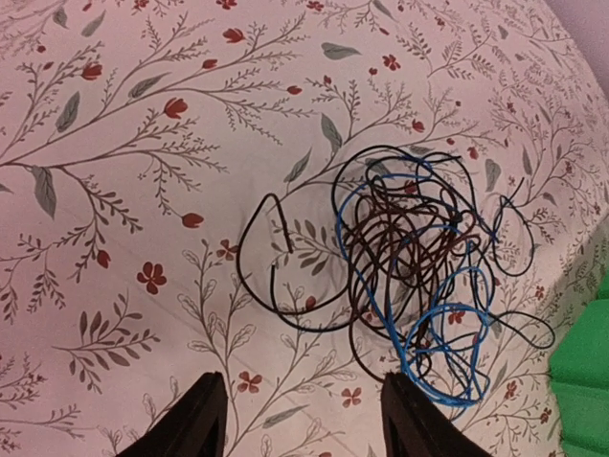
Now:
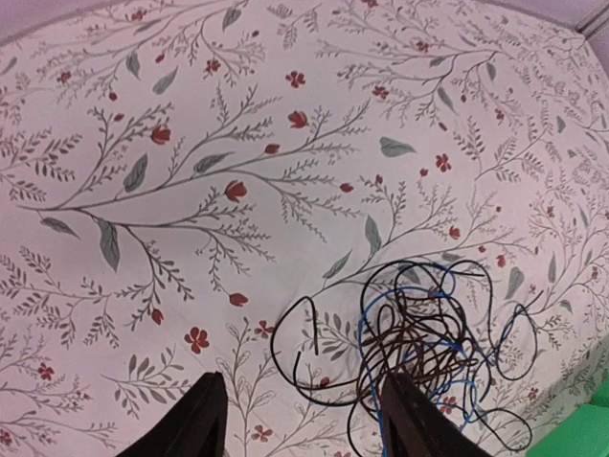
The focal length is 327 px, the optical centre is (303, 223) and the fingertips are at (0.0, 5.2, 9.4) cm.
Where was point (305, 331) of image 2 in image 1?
[275, 245]
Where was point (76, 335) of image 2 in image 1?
[18, 304]
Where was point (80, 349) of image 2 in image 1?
[25, 320]
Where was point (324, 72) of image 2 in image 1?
out of view
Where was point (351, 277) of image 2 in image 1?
[316, 177]
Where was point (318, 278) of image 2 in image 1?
[279, 183]
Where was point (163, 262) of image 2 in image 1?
[103, 195]
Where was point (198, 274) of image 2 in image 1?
[144, 200]
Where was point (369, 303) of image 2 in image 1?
[341, 203]
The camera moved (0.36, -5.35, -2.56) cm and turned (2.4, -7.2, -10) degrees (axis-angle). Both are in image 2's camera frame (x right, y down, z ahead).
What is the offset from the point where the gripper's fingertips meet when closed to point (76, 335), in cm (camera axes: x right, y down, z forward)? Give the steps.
Match in image 1: (18, 304)
Lens distortion: too large to triangulate
Depth ≈ 18.4 cm
Right of the camera ≈ -16.1 cm
Down from the camera ≈ 7.9 cm
Offset = (right, down, depth) - fingertips = (-16.1, 7.9, 18.4) - (0.0, 5.2, 9.4) = (-16.1, 2.7, 9.0) cm
Is that point where the fingertips would close? no
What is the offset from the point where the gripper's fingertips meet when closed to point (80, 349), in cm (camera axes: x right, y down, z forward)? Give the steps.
Match in image 1: (25, 320)
Lens distortion: too large to triangulate
Depth ≈ 18.3 cm
Right of the camera ≈ -15.8 cm
Down from the camera ≈ 8.9 cm
Offset = (right, down, depth) - fingertips = (-15.8, 8.9, 18.3) - (0.0, 5.2, 9.4) = (-15.8, 3.7, 8.9) cm
Is that point where the fingertips would close? no
